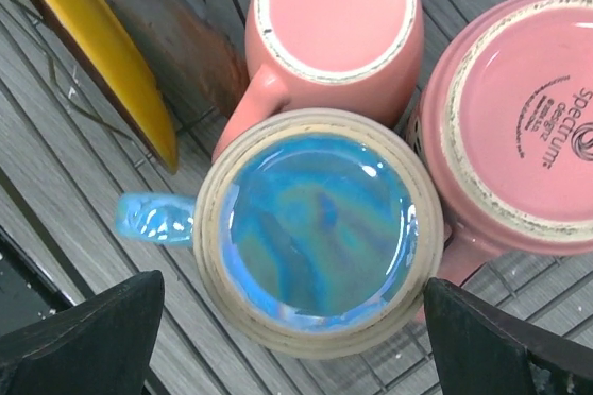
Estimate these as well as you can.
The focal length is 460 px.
Q: how far left or right do the fingers have to go to be in line with the dish rack seen at x=391, y=363
I need it in cm.
A: Right by 6 cm
Q: What is the depth value of the speckled pink mug seen at x=554, y=132 in cm?
A: 15 cm
Q: how far ahead of the gripper tips is the dish rack seen at x=391, y=363 along its axis
I need it in cm.
A: 4 cm
Q: Find: distance between gripper tips and the salmon mug seen at x=335, y=31. I need it in cm.
A: 9 cm
Q: Determine the left-right offset of the speckled pink mug seen at x=554, y=132 from the fingertips. I need it in cm.
A: Right by 9 cm
